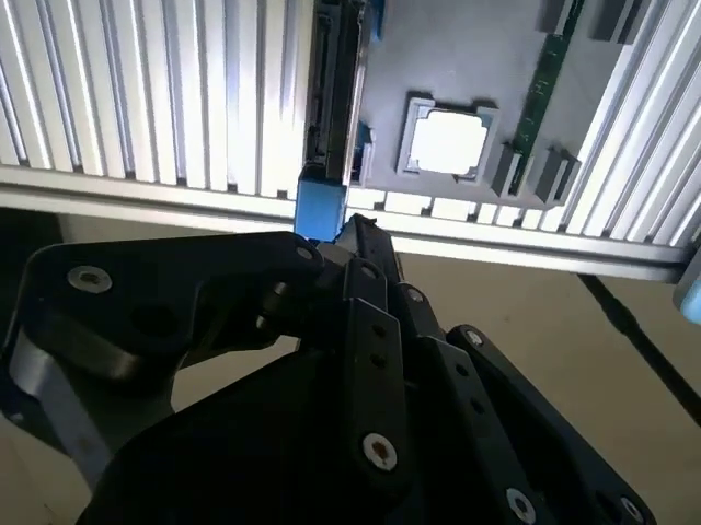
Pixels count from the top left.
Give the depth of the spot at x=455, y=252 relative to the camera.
roughly 378 millimetres

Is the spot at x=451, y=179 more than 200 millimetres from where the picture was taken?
yes

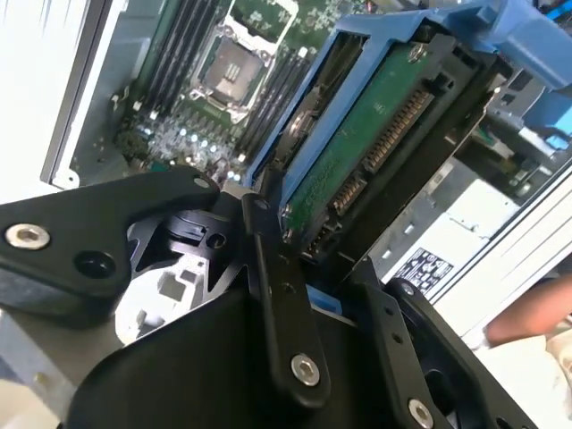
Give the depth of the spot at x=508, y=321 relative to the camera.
roughly 806 millimetres

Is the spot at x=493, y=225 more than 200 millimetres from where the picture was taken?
yes

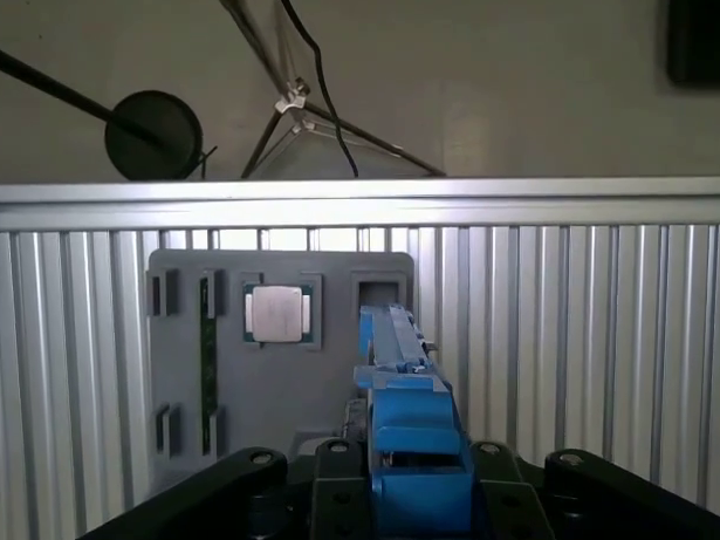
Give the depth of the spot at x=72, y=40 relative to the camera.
roughly 1156 millimetres

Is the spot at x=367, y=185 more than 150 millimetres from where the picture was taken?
yes

